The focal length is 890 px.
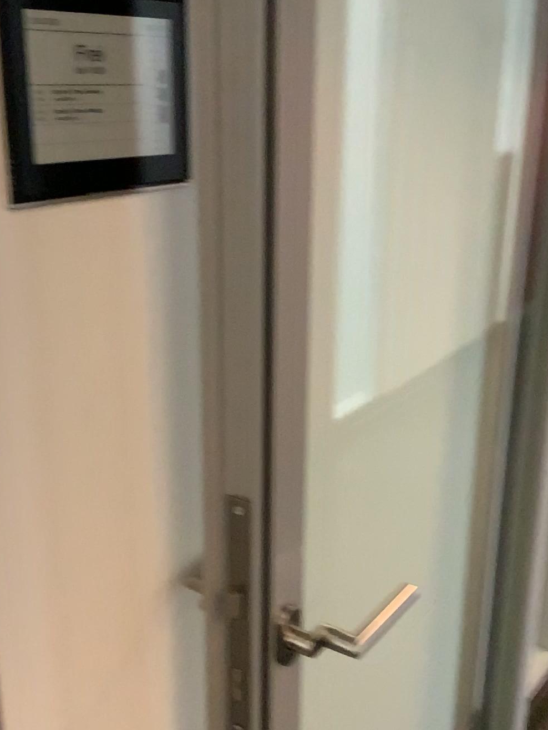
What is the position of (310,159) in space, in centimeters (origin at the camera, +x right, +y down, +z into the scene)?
(3, -19, 84)

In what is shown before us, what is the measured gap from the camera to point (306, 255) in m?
0.86

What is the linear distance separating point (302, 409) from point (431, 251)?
1.24 ft

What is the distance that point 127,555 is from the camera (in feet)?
3.17

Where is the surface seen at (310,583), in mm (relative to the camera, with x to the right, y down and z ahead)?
(53, 314, 1274)

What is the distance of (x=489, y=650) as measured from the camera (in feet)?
5.95

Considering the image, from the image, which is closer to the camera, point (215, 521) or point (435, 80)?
point (215, 521)

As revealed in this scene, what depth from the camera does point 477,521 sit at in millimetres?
1690

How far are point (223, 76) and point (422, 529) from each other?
0.96 m

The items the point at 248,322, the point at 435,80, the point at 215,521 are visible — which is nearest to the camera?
the point at 248,322

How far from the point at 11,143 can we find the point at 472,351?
0.99 metres

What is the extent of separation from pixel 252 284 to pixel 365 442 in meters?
0.55

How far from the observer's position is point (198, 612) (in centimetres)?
113

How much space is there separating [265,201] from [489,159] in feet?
2.52

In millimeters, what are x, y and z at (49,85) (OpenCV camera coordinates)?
(-189, -236, 748)

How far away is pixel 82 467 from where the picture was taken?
875 mm

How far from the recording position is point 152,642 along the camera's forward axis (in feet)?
3.27

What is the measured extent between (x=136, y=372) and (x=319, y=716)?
2.40 feet

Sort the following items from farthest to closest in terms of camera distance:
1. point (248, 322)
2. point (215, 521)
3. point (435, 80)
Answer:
point (435, 80) > point (215, 521) > point (248, 322)

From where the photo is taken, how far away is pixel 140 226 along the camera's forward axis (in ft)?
2.82

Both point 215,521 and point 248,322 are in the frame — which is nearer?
point 248,322

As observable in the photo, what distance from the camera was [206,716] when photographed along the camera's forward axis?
3.73 ft
